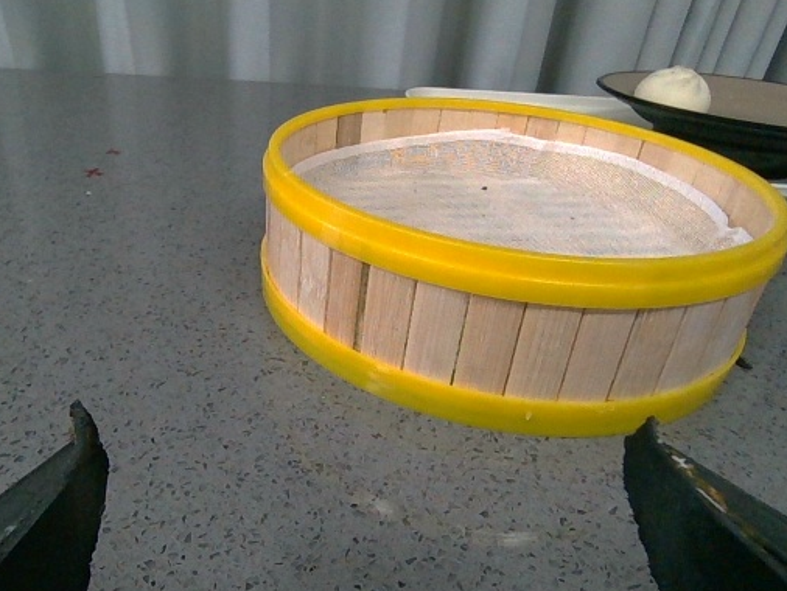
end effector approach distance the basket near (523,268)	9.1 cm
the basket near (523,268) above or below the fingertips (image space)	Above
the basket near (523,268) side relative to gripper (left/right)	Right
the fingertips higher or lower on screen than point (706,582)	Higher
